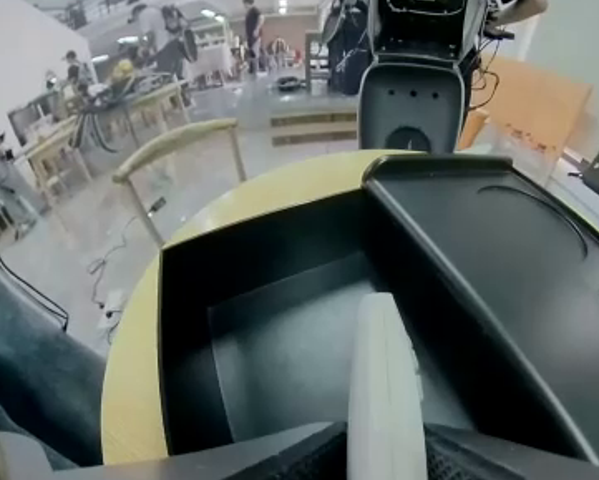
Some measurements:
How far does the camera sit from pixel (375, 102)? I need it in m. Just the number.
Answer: 0.790
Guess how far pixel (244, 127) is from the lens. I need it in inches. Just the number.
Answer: 112.9
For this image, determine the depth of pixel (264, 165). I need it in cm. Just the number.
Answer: 233.7
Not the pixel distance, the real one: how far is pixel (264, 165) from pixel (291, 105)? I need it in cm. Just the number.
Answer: 116.0
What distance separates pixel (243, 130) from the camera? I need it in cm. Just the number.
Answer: 282.9
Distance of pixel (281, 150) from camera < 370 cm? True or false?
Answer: true
